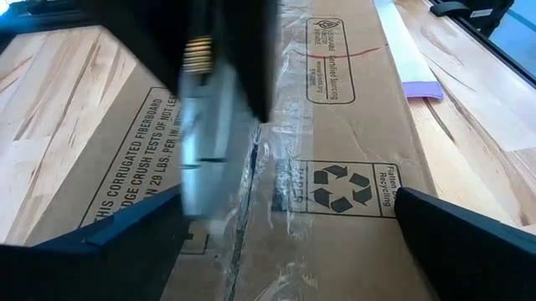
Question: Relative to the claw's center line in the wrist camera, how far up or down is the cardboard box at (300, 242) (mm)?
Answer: Go 13 mm down.

